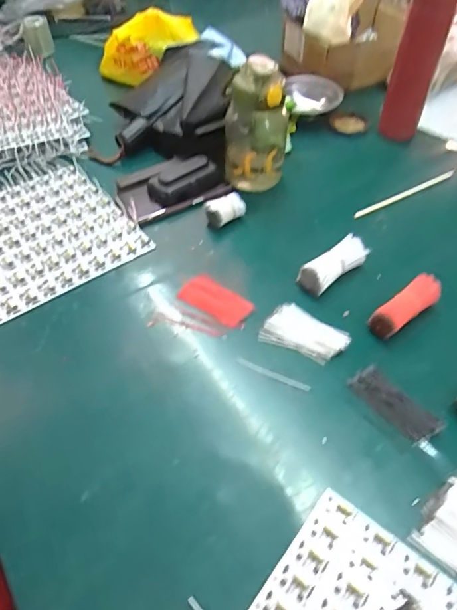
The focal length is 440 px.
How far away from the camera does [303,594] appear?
1.096 feet

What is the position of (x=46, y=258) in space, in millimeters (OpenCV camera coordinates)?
(-233, -60, 559)

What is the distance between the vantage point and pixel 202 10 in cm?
115.9

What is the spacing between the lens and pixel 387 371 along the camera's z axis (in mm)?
461

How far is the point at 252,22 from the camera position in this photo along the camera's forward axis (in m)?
1.177

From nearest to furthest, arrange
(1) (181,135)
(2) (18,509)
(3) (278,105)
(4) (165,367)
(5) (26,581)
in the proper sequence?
1. (5) (26,581)
2. (2) (18,509)
3. (4) (165,367)
4. (3) (278,105)
5. (1) (181,135)

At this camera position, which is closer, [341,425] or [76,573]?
[76,573]

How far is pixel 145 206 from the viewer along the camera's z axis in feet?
2.023

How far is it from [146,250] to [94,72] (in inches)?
21.60

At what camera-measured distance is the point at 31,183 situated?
66.2 cm

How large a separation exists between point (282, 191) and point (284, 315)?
0.779ft

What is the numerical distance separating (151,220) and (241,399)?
0.299 m

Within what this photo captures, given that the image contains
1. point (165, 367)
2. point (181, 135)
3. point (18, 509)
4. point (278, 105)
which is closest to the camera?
point (18, 509)

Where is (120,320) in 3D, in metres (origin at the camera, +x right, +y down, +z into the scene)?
(-0.123, 0.018, 0.499)

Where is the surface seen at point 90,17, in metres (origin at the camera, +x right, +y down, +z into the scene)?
(-0.336, -0.696, 1.062)

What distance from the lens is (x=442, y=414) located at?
43.3 centimetres

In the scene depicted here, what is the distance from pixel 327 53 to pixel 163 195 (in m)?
0.416

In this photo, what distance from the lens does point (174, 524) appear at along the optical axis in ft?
1.209

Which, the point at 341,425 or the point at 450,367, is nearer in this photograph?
the point at 341,425

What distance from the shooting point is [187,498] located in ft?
1.251

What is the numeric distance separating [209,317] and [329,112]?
472mm

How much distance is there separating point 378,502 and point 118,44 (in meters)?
0.850

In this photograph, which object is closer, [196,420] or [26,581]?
[26,581]
